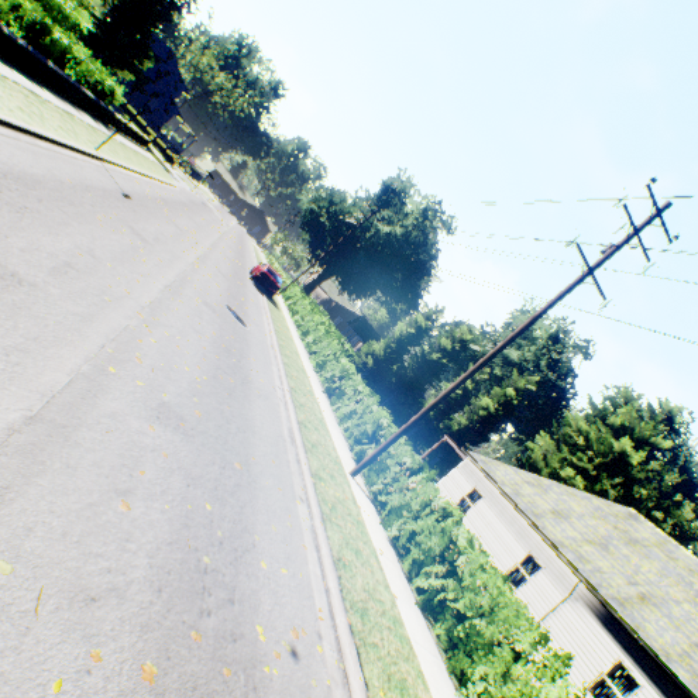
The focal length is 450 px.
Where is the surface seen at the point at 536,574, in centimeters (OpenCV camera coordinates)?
(761, 912, 1730)

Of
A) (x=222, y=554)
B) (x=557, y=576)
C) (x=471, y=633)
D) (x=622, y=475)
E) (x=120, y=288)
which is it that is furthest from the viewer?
(x=622, y=475)

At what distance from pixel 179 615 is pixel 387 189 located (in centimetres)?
6331

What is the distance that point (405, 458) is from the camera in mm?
12943

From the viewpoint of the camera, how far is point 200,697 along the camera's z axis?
3.41 metres

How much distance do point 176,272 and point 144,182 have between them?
11.2m

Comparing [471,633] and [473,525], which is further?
[473,525]

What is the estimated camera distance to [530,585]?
17.1m

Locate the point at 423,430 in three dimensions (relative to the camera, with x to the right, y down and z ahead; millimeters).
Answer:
(8658, 9373, 50242)

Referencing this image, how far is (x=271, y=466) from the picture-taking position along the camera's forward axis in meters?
8.33

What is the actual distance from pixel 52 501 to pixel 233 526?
2.37m

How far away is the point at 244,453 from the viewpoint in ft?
25.3

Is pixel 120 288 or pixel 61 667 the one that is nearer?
pixel 61 667

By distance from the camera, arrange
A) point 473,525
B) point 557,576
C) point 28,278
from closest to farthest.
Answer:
point 28,278 → point 557,576 → point 473,525

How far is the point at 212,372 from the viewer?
31.0 ft

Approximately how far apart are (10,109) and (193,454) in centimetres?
1015

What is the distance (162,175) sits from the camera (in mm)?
31499

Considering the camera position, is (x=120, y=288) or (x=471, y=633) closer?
(x=471, y=633)

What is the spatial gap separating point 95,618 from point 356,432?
12.8 meters

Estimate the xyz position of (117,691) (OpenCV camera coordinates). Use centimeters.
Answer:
(-148, 222, 294)

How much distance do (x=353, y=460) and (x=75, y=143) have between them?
12939mm

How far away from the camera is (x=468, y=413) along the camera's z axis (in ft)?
174

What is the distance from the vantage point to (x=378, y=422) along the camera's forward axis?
1551 cm
